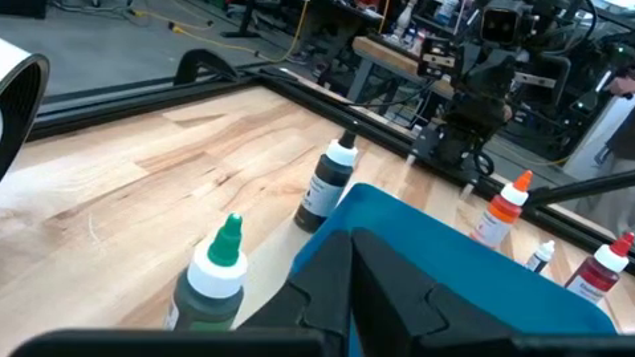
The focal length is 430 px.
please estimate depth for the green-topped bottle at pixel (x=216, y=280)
20.2 cm
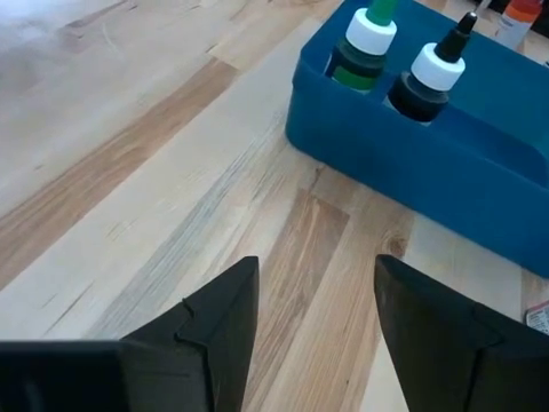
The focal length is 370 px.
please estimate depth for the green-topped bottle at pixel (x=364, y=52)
21.7 cm
